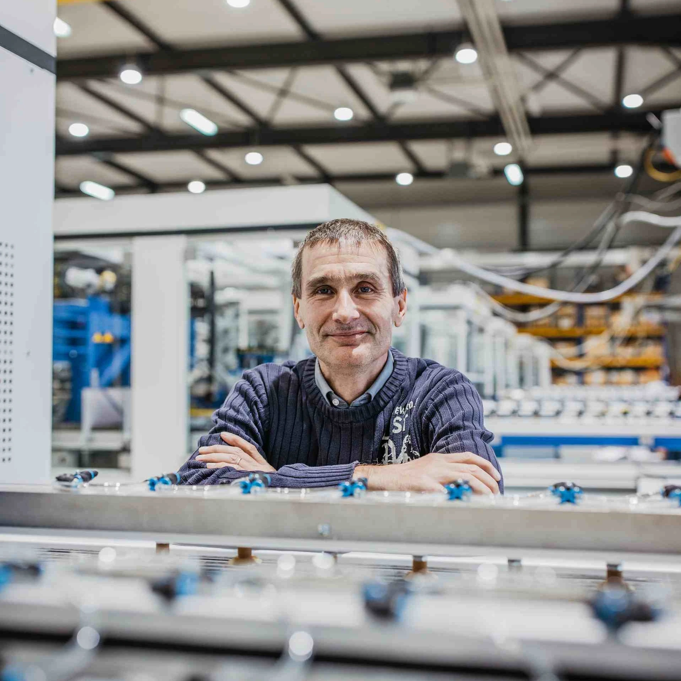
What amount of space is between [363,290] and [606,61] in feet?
22.8

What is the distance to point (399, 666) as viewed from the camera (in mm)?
582

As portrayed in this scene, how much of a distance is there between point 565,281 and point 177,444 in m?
9.91

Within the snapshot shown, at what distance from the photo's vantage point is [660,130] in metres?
3.76

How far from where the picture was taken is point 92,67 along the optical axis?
22.9 feet

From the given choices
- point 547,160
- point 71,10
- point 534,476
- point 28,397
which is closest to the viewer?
point 28,397

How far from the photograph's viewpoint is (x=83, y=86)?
8.15 m

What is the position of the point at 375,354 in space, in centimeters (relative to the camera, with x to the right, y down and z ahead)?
(8, 3, 163)

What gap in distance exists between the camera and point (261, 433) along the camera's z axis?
5.59ft

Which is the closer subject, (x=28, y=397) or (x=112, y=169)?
(x=28, y=397)

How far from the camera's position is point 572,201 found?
1195 cm

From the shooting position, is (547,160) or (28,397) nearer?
(28,397)

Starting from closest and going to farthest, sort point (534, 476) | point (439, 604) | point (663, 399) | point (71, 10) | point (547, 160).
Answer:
point (439, 604) → point (534, 476) → point (663, 399) → point (71, 10) → point (547, 160)

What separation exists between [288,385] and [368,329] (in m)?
0.25

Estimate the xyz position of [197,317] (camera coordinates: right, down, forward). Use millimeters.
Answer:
(-901, -148, 4723)

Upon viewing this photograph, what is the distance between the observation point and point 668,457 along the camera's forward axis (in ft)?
20.4

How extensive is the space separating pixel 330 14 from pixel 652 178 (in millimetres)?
7263

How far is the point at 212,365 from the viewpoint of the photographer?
4613 mm

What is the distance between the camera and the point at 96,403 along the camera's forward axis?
483 centimetres

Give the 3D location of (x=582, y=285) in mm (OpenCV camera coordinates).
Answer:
(1975, -453, 6117)

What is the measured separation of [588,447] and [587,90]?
413 cm

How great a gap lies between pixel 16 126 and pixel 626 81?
309 inches
